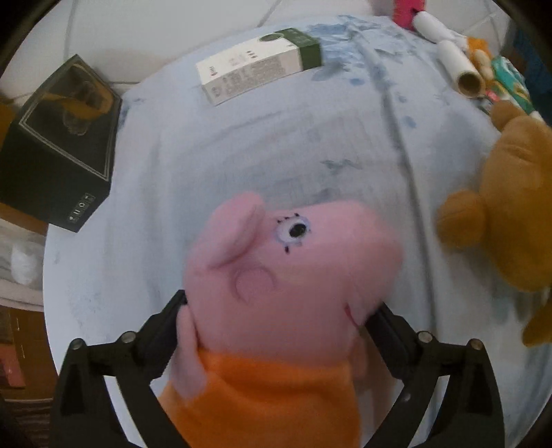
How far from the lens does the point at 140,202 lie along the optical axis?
18.4cm

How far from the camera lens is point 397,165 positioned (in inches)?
5.43

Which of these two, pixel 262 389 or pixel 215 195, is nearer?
pixel 262 389

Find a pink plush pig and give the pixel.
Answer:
(286, 275)

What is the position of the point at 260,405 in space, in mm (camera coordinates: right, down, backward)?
(-6, 67, -62)

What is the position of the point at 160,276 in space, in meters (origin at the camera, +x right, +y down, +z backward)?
(-0.096, 0.037, -0.157)

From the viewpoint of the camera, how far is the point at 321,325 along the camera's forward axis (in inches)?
3.02

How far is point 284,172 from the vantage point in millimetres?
156

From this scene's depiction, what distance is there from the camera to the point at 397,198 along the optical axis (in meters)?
0.132

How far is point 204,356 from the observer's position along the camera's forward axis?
7.7cm

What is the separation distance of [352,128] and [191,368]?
0.195m

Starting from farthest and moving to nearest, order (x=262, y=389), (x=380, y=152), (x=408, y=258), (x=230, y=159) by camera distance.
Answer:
(x=230, y=159), (x=380, y=152), (x=408, y=258), (x=262, y=389)

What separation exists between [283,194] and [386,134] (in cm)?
10.3

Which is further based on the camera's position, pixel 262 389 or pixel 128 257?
pixel 128 257

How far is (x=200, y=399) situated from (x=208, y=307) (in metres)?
0.042

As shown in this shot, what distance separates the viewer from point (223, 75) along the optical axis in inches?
6.58

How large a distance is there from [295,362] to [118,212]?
0.756 feet

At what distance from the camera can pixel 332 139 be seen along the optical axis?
0.509 feet
